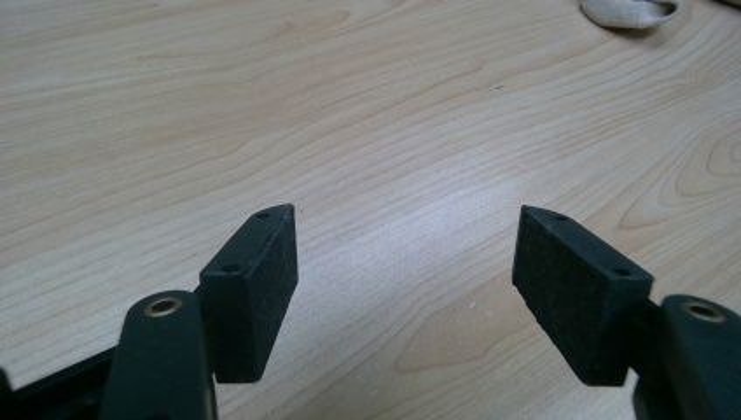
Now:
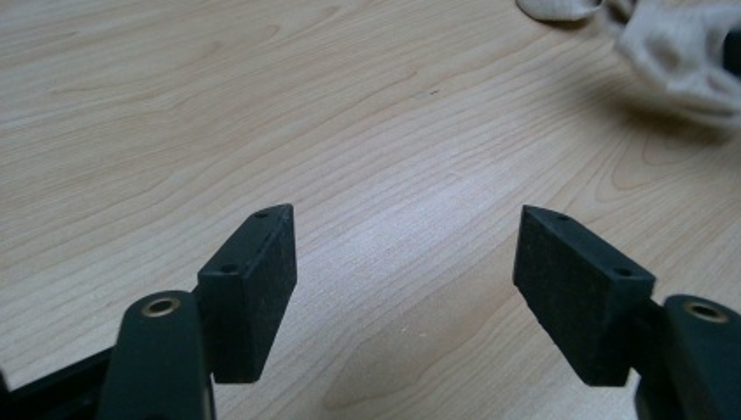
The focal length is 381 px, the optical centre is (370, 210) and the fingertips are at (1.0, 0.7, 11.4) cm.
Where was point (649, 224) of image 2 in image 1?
[713, 231]
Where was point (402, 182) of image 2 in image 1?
[469, 169]
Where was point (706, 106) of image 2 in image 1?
out of view
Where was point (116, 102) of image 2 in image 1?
[196, 70]
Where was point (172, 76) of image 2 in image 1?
[248, 50]
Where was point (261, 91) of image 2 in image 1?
[332, 72]
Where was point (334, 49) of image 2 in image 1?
[402, 39]
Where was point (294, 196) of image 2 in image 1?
[365, 173]
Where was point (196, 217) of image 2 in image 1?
[273, 183]
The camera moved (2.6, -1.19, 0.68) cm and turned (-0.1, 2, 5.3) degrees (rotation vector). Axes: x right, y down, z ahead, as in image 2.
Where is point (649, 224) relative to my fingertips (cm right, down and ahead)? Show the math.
In image 1: (713, 231)
Lens distortion: small
With the camera's turn undone = (713, 231) rotated by (0.1, -2, -5.3) degrees = (690, 199)
Shift in x = 690 - 649 = 41 px
Pixels from centre = 690 - 370 = 320 px
Depth = (focal length · move right - pixels from centre · move ahead) / shift = (381 · 2.6 - 320 · 0.68) / 41 = (990.6 - 217.6) / 41 = 773 / 41 = 18.9 cm
Right of the camera ≈ 14.0 cm
Down from the camera ≈ 0.7 cm
From the fingertips = (right, down, depth) - fingertips = (14.0, 0.7, 18.9) - (1.0, 0.7, 11.4) = (13.0, 0.0, 7.5) cm
Between the fingers? no
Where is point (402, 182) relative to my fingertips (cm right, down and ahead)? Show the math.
In image 1: (469, 169)
Lens distortion: small
With the camera's turn undone = (469, 169) rotated by (0.1, -2, -5.3) degrees = (451, 160)
Shift in x = 451 - 402 = 49 px
Pixels from centre = 451 - 370 = 81 px
Depth = (focal length · move right - pixels from centre · move ahead) / shift = (381 · 2.6 - 81 · 0.68) / 49 = (990.6 - 55.08) / 49 = 935.52 / 49 = 19.1 cm
Right of the camera = (x - centre x) · depth / focal length = (402 - 370) · 19.1 / 381 = 1.6 cm
Down from the camera = (y - centre y) · depth / focal length = (182 - 210) · 19.1 / 381 = -1.4 cm
From the fingertips = (right, down, depth) - fingertips = (1.6, -1.4, 19.1) - (1.0, 0.7, 11.4) = (0.6, -2.1, 7.7) cm
Between the fingers? no
